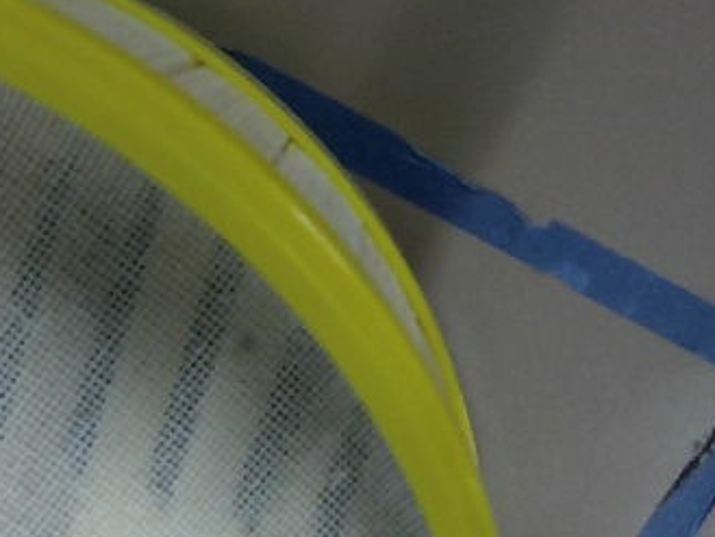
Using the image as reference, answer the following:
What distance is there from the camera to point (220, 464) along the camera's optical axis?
0.528 feet

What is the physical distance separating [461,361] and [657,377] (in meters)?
0.037

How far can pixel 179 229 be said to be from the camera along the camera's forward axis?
0.148 metres

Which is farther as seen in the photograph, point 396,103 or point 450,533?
point 396,103

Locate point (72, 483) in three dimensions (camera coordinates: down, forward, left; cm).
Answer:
(3.4, 16.3, 4.5)

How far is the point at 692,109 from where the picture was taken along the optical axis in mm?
174

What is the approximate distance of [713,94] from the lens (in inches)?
6.83

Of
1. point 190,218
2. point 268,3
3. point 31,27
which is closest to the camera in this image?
point 31,27

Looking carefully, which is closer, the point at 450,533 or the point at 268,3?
the point at 450,533

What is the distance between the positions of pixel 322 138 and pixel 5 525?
0.277 feet

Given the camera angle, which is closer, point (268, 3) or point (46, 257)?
point (46, 257)

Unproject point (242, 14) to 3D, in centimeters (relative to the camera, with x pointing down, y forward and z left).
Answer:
(-4.5, 17.9, 2.0)

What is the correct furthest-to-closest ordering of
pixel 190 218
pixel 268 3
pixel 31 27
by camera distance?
1. pixel 268 3
2. pixel 190 218
3. pixel 31 27

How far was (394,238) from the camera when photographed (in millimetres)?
186

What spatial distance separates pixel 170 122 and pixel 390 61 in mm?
74

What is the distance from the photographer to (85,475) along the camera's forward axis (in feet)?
0.534

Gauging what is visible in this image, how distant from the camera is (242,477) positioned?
161 millimetres

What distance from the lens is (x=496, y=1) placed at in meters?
0.174

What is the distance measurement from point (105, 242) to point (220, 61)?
0.103 feet

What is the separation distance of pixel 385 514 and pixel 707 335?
7.1 cm

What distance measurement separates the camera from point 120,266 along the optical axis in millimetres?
151

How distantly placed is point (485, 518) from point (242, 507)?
4.8cm

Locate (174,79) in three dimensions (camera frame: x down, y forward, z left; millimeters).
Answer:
(-22, 117, 21)
